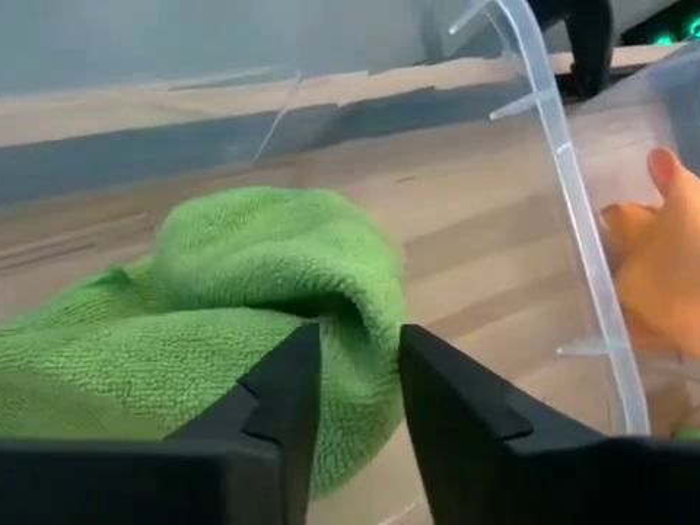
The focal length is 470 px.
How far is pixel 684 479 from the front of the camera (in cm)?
3.7

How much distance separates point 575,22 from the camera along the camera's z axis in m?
0.365

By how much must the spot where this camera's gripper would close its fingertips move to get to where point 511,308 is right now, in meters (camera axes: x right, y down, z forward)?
(0.108, 0.012, 0.224)

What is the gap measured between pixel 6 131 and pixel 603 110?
36.8 cm

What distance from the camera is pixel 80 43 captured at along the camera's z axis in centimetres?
22.2

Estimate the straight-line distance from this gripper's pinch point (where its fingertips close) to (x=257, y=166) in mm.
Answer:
177

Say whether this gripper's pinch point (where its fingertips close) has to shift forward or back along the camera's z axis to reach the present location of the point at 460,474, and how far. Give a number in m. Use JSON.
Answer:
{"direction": "back", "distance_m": 0.037}

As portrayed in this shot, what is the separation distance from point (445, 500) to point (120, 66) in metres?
0.242

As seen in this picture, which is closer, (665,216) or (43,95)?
(43,95)

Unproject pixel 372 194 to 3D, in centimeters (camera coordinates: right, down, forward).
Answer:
(1.3, -4.2, 29.3)

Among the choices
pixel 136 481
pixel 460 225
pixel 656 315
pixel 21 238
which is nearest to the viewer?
pixel 136 481

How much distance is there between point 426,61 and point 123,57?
0.185 meters

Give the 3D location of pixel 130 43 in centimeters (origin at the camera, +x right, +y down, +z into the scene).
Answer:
(-11.2, -11.2, 23.4)

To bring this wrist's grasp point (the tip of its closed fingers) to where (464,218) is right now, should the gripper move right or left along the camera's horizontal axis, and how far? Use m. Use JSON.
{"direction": "right", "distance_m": 0.073}

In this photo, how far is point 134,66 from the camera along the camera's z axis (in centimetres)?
23.2

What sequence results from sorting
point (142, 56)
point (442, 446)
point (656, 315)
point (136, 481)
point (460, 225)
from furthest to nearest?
point (656, 315) > point (460, 225) > point (142, 56) > point (442, 446) > point (136, 481)

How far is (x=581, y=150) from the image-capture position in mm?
373

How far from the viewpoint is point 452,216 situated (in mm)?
319

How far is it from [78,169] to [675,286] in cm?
37.9

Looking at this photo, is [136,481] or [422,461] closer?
[136,481]

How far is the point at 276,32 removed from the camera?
26.8 cm

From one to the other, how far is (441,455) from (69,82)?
9.30 inches

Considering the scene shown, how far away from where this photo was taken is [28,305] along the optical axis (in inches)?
8.08

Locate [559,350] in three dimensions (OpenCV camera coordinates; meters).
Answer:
(0.151, 0.064, 0.350)

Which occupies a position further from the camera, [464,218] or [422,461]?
[464,218]

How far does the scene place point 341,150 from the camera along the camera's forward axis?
0.287 m

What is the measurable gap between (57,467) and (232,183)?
232 mm
